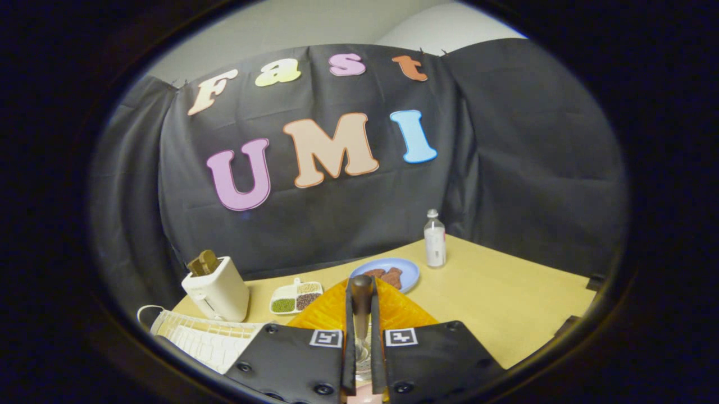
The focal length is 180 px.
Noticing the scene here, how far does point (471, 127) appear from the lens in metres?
0.866

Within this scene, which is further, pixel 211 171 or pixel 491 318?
pixel 211 171

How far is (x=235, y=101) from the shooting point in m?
0.559

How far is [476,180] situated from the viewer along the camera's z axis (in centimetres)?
89.9

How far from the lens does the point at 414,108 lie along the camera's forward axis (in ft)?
2.671

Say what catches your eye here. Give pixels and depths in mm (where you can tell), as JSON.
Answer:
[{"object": "small bottle", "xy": [433, 239], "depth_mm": 499}, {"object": "white rack", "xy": [196, 337]}, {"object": "white toaster", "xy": [217, 289]}, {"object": "orange plate", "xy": [331, 315]}, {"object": "spoon", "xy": [362, 315]}, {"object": "wooden table", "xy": [506, 303]}]

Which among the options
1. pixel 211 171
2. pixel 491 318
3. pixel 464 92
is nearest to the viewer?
pixel 491 318

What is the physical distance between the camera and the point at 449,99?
815 millimetres

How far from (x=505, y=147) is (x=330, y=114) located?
3.010 feet

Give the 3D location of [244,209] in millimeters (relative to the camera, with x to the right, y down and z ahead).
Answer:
(-500, 0, 656)

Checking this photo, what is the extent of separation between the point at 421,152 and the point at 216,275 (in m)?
0.963

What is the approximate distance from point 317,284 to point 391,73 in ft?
4.038

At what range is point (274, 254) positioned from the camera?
713mm

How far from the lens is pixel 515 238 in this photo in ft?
2.451

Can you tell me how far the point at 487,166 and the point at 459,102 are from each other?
496 millimetres

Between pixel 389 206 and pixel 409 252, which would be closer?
pixel 409 252

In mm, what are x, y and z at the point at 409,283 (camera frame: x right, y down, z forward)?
(121, 228, 446)

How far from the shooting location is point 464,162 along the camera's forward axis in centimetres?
87.5
